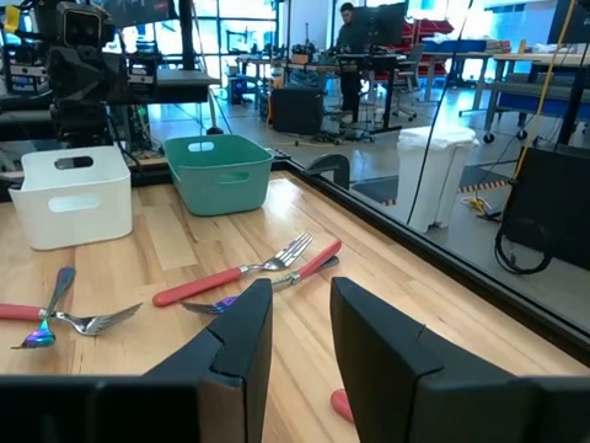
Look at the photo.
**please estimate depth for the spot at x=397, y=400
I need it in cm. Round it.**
Around 6 cm.

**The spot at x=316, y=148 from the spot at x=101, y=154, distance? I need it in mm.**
About 3869 mm.

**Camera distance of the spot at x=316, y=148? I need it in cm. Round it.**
438 cm.

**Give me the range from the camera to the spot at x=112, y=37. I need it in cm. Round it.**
Its depth is about 53 cm.

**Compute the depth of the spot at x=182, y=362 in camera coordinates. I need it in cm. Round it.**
That's 6 cm.

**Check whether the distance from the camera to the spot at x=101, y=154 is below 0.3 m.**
no

